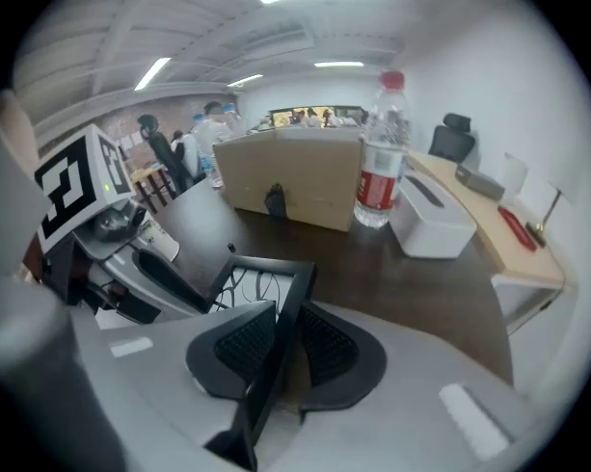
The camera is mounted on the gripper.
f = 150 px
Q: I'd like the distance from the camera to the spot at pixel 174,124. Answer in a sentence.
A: The spot at pixel 174,124 lies at roughly 250.5 centimeters from the camera.
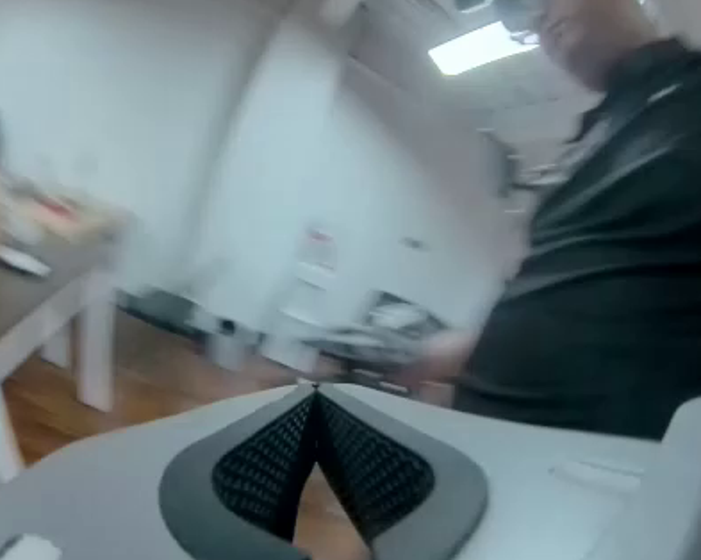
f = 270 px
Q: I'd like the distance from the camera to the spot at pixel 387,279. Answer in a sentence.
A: The spot at pixel 387,279 lies at roughly 253.6 centimeters from the camera.
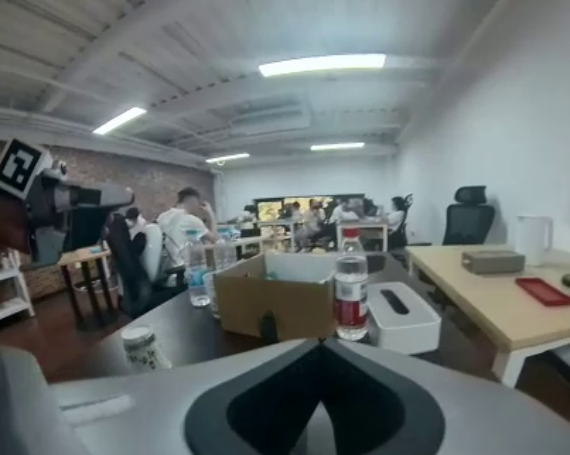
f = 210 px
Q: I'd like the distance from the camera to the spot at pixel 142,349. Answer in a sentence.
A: The spot at pixel 142,349 lies at roughly 28.6 centimeters from the camera.
